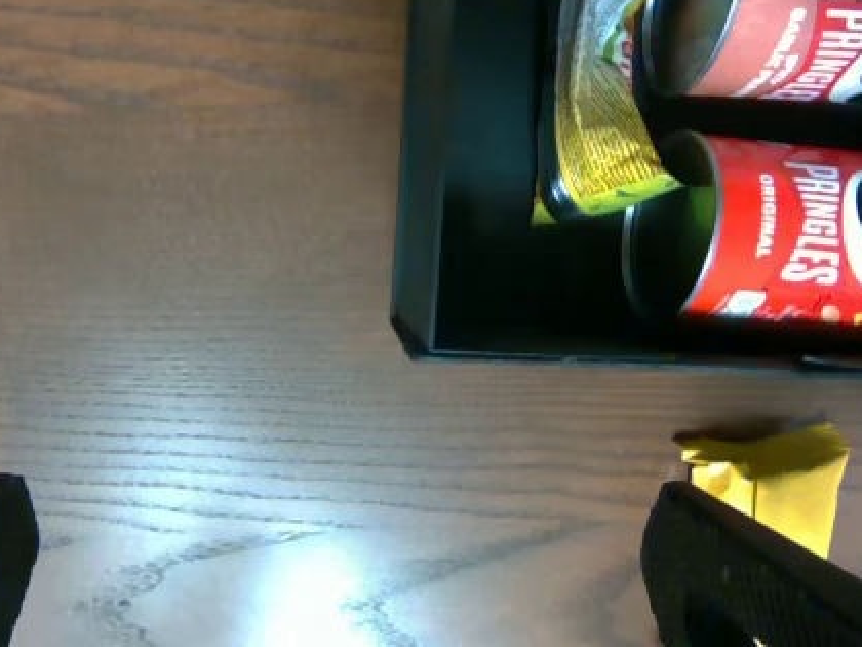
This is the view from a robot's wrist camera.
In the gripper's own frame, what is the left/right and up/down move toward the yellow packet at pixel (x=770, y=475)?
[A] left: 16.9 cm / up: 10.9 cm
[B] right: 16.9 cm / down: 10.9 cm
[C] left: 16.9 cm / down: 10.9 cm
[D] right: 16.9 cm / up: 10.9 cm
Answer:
B
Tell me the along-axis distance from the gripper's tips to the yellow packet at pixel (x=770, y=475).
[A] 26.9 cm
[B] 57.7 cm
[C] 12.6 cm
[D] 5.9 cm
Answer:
C
